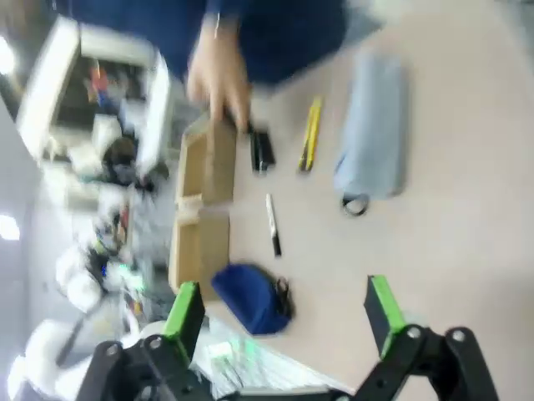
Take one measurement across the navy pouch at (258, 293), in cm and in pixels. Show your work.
True size ≈ 11.8 cm
Endpoints: (233, 314), (278, 278)
Size in pixels = √((278 - 233)² + (314 - 278)²) = 58 px
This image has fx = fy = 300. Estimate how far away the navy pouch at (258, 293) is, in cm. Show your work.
Depth = focal length × true size / size in pixels = 300 × 11.8 / 58 = 61.0 cm
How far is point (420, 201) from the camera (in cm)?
36.2
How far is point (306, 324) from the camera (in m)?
0.513
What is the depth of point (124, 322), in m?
2.558
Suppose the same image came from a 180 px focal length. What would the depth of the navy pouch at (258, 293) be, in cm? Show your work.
Depth = focal length × true size / size in pixels = 180 × 11.8 / 58 = 36.6 cm
